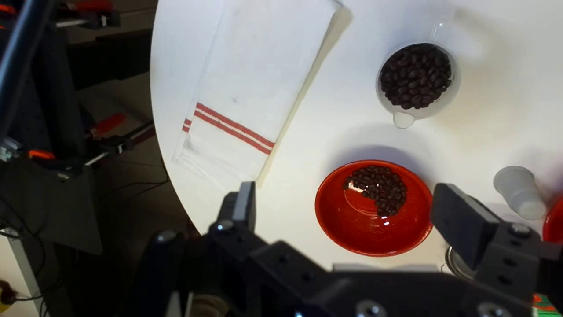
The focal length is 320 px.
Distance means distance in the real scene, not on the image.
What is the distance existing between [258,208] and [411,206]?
0.264 meters

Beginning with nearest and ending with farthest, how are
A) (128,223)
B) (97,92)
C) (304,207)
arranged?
(304,207) < (97,92) < (128,223)

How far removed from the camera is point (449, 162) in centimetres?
46.0

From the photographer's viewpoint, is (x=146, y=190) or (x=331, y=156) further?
(x=146, y=190)

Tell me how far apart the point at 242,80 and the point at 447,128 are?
0.297 metres

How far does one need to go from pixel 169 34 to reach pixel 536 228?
610mm

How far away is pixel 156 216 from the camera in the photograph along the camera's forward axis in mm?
1984

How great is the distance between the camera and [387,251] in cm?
48.8

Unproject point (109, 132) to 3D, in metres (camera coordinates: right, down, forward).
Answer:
(-0.359, -0.056, 0.672)

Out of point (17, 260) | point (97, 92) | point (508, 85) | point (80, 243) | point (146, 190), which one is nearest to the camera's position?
point (508, 85)

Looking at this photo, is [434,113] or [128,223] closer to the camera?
[434,113]

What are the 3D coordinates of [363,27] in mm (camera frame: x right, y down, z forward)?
(104, -167, 411)

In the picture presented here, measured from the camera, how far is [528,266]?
9.0 cm

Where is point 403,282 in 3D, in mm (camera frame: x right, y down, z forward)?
(35, 35, 92)

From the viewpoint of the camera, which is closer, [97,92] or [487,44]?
[487,44]

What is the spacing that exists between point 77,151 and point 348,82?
0.431 meters

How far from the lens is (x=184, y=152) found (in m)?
0.585

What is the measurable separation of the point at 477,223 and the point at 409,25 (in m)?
0.339

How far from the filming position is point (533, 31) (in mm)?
369

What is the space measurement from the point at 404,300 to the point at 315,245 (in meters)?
0.529

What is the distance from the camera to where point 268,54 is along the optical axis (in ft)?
1.482

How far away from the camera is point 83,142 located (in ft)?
1.689

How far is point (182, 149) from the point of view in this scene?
583 mm
